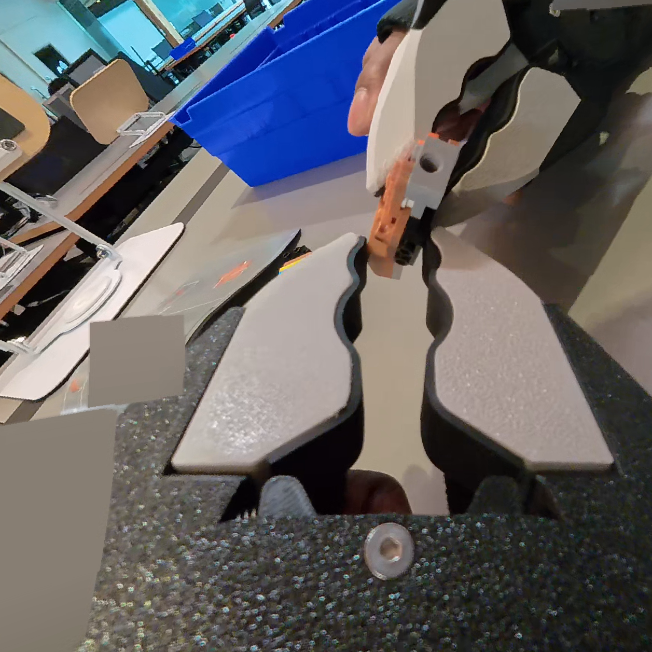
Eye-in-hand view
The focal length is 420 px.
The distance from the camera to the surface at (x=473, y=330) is 3.3 in.
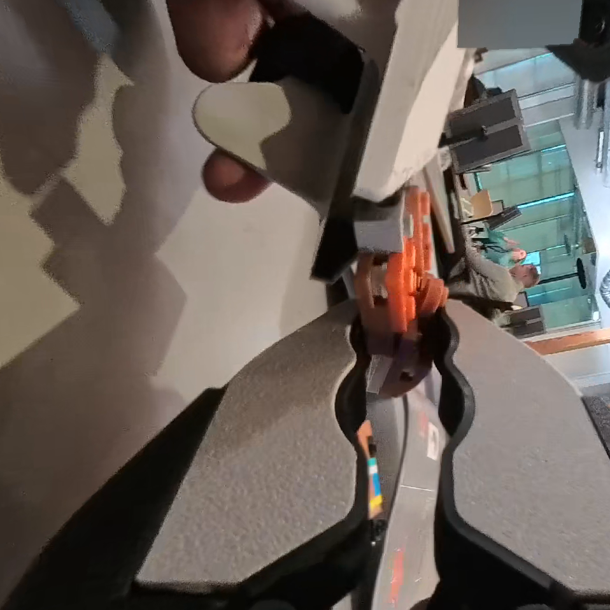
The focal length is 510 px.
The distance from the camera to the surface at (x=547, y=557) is 2.3 in.
